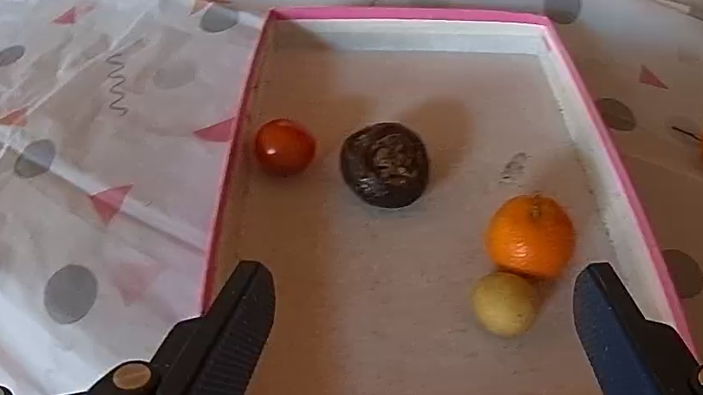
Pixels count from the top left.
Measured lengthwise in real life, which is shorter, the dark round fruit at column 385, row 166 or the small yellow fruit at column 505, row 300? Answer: The small yellow fruit
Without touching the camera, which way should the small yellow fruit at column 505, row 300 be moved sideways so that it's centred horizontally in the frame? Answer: Left
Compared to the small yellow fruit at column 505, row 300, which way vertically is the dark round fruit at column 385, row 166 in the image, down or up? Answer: Up
